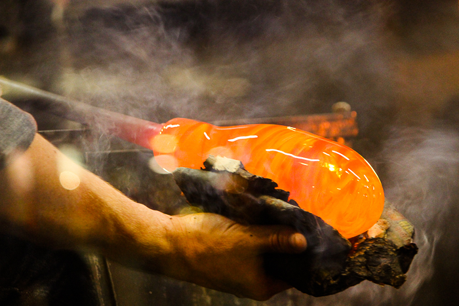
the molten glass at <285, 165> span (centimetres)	24.0
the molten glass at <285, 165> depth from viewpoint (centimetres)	34.1
